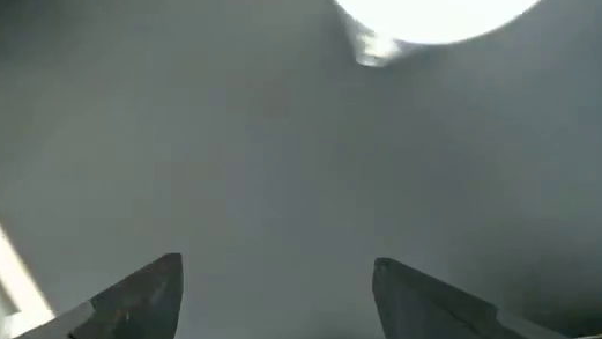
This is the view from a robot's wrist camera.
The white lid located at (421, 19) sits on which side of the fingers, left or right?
Right, that's it.
